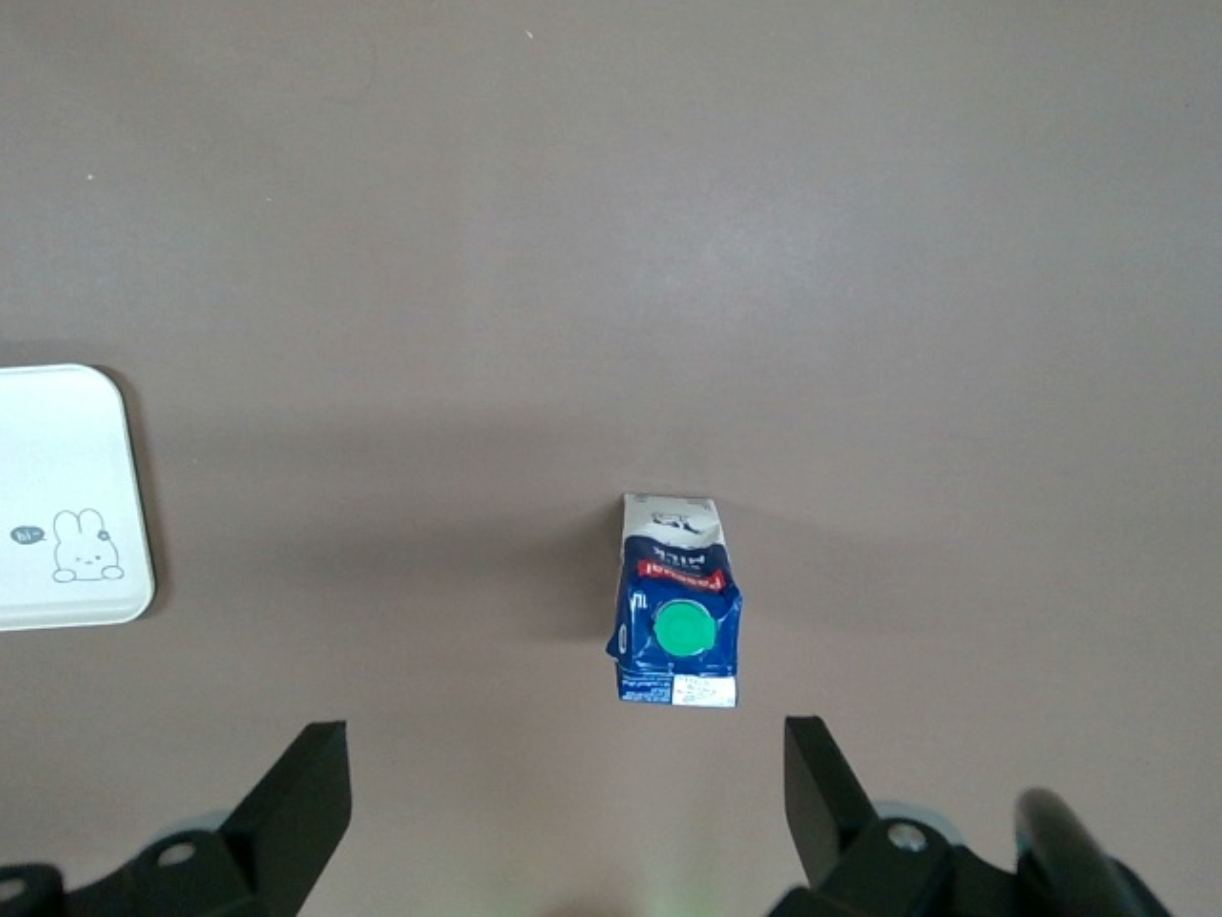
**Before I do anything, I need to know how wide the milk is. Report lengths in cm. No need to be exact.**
~7 centimetres

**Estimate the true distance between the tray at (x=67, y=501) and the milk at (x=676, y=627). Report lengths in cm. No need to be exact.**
~53 centimetres

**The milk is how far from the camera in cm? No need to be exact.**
~43 centimetres

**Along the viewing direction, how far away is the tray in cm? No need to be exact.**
~61 centimetres

